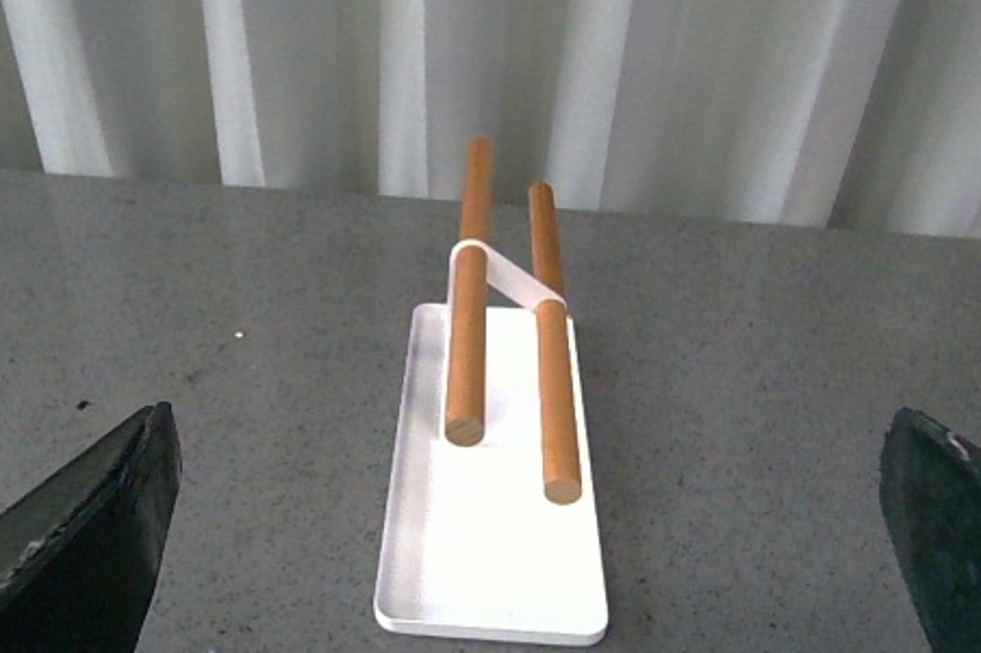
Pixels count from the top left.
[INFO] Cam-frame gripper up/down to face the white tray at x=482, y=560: down
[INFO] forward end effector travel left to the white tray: 211 mm
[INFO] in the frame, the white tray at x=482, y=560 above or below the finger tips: below
